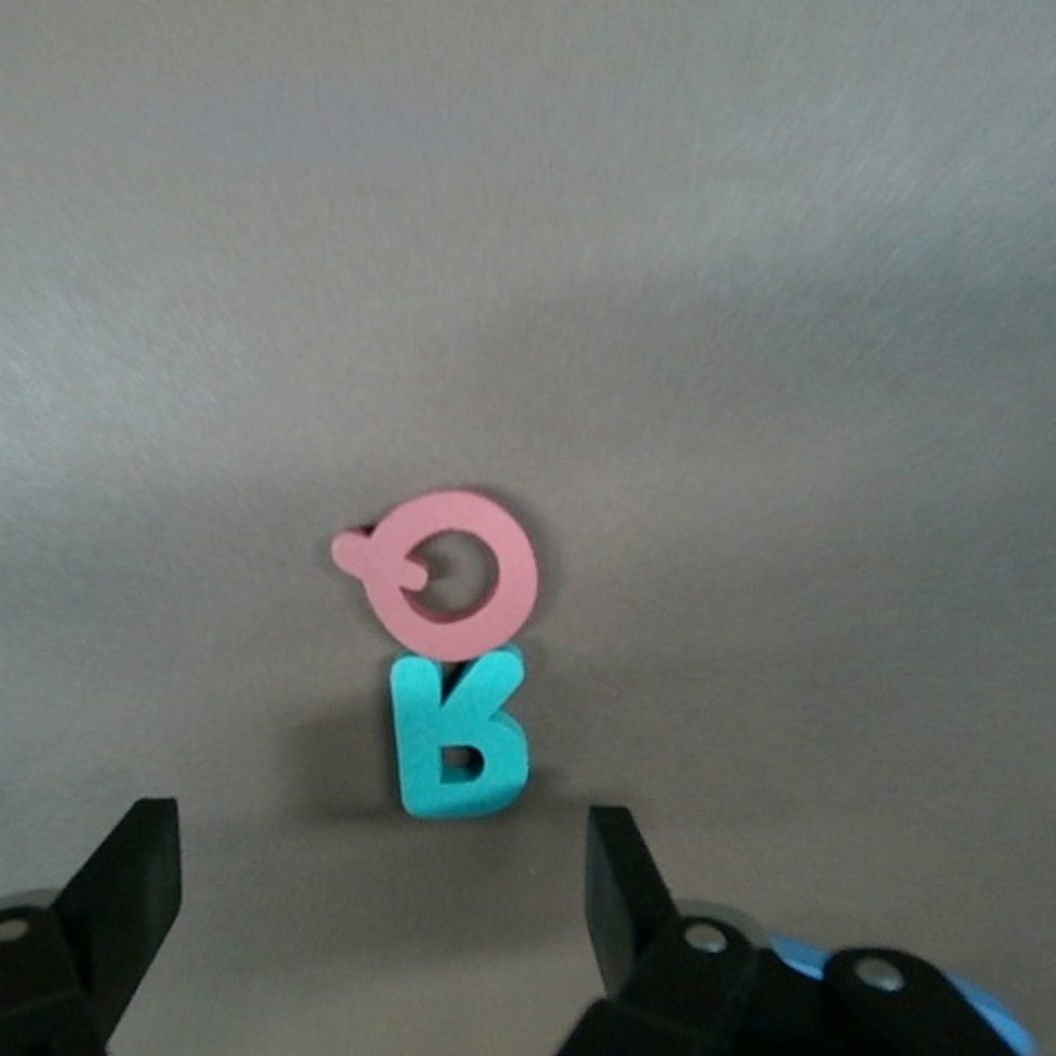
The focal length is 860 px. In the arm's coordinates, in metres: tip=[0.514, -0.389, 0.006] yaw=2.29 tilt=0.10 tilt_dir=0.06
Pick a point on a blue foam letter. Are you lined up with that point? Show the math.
Blue foam letter: pixel (465, 724)
Going straight down, the gripper lands at: (388, 833)
Error right in the image ≈ 0.017 m
Error up in the image ≈ 0.027 m
Image right, in the arm's axes = (cos(yaw), sin(yaw)) = (cos(2.29), sin(2.29)) = (-0.659, 0.752)
Image up, in the arm's axes = (-sin(yaw), cos(yaw)) = (-0.752, -0.659)
Move = error right × image right + error up × image up = 0.017 × (-0.659, 0.752) + 0.027 × (-0.752, -0.659) = (-0.032, -0.005) m
New position = tip + move = (0.514, -0.389) + (-0.032, -0.005) = (0.482, -0.394) m
Length of the move = √((-0.032)² + (-0.005)²) = 0.032 m
Lined up (within 0.02 m)? 0.032 ≥ 0.02, so no
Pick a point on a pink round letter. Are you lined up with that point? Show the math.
Pink round letter: pixel (377, 555)
Going straight down, the gripper lands at: (388, 833)
Error right in the image ≈ 0.001 m
Error up in the image ≈ 0.059 m
Image right, in the arm's axes = (cos(yaw), sin(yaw)) = (cos(2.29), sin(2.29)) = (-0.659, 0.752)
Image up, in the arm's axes = (-sin(yaw), cos(yaw)) = (-0.752, -0.659)
Move = error right × image right + error up × image up = 0.001 × (-0.659, 0.752) + 0.059 × (-0.752, -0.659) = (-0.045, -0.038) m
New position = tip + move = (0.514, -0.389) + (-0.045, -0.038) = (0.469, -0.427) m
Length of the move = √((-0.045)² + (-0.038)²) = 0.059 m
Lined up (within 0.02 m)? 0.059 ≥ 0.02, so no
